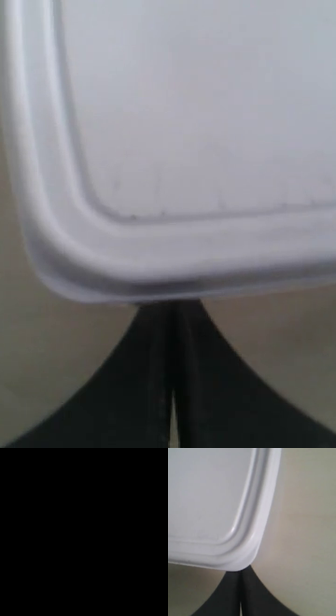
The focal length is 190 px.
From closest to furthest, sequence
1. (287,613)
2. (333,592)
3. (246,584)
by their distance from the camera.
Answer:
(287,613), (246,584), (333,592)

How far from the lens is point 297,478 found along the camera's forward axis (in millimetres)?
186

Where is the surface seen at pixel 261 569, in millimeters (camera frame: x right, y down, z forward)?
(9, 33, 171)

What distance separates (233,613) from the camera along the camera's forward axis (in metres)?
0.068

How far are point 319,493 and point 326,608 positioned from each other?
0.095m

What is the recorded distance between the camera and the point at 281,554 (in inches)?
6.67

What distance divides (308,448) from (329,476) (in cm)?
3.9

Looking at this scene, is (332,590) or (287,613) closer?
(287,613)

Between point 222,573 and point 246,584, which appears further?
point 222,573

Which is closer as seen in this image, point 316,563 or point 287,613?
point 287,613

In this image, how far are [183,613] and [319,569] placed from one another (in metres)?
0.121

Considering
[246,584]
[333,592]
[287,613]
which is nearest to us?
[287,613]

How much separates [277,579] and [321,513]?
0.222 ft

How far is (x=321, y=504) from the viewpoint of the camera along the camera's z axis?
6.78 inches

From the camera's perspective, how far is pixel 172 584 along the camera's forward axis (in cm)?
17.9

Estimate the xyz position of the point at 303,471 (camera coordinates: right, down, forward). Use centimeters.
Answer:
(4.9, -5.9, 18.7)

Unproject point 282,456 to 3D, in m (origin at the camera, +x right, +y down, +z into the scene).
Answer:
(0.032, -0.078, 0.199)

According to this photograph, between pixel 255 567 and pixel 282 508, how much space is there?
60 millimetres

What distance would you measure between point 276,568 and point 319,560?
0.116ft

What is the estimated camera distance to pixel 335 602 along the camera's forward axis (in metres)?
0.148

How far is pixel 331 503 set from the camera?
170 mm

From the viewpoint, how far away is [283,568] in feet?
0.543

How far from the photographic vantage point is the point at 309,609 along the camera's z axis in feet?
0.495
